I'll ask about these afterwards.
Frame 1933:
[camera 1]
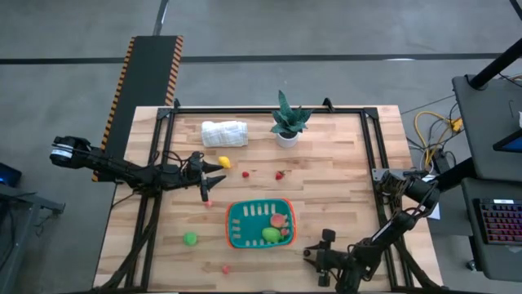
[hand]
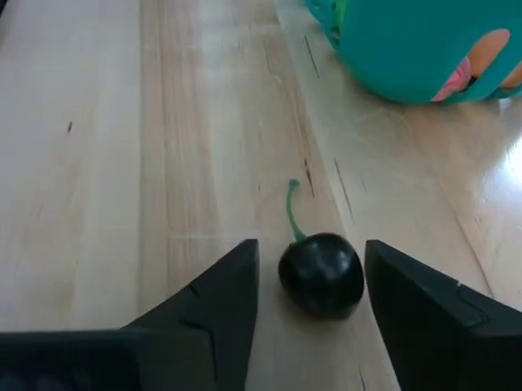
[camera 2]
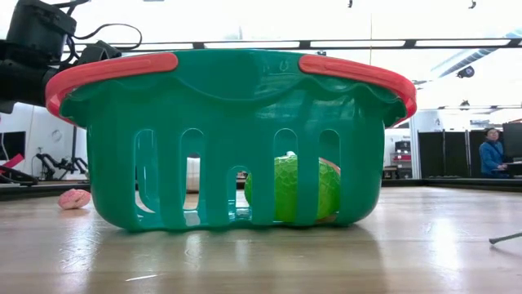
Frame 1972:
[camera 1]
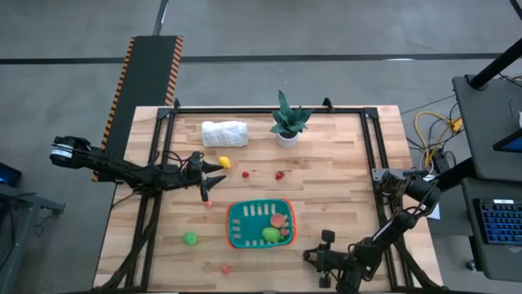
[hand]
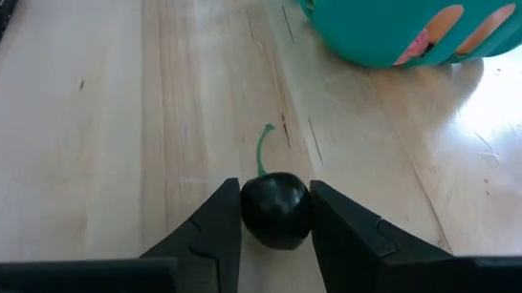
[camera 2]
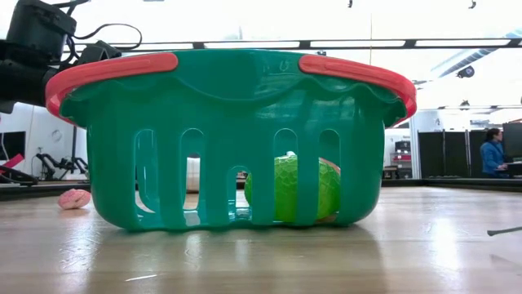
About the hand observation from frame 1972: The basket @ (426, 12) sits 4.9 inches from the camera.
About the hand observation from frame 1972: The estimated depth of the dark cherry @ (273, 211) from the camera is 3.8 inches.
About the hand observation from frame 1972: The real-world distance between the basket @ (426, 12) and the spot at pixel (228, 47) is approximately 3.7 inches.
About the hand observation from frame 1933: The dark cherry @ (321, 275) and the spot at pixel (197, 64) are 4.9 inches apart.
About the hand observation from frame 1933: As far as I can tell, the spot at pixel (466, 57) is 5.2 inches from the camera.
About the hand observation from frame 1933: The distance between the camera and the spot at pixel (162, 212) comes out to 5.0 inches.
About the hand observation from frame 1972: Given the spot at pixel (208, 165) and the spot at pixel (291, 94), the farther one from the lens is the spot at pixel (291, 94).
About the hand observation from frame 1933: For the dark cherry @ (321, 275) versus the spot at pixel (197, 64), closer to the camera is the dark cherry @ (321, 275).
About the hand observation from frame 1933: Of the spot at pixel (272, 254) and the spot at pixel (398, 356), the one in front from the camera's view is the spot at pixel (398, 356).
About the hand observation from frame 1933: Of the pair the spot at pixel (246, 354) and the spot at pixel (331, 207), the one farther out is the spot at pixel (331, 207).
